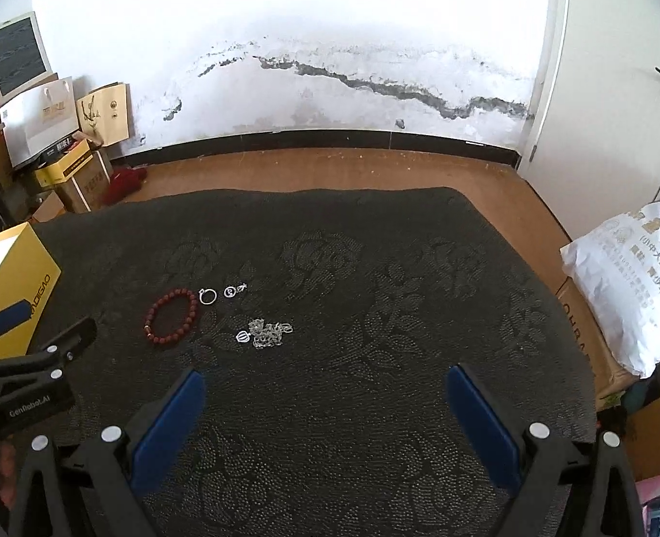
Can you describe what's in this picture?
A beaded bracelet and some silver jewelry lie on a dark floral-textured surface, with gripper jaws in the foreground and a cracked white wall, boxes and bags around it.
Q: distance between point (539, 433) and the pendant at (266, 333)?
The distance from point (539, 433) to the pendant at (266, 333) is 241 mm.
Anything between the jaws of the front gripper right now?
Nothing, it's empty
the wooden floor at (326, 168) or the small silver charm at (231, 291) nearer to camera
Comparing the wooden floor at (326, 168) with the small silver charm at (231, 291), the nearer to the camera is the small silver charm.
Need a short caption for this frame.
Jewelry on a dark patterned surface
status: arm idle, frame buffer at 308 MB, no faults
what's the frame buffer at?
The frame buffer is at 308 MB.
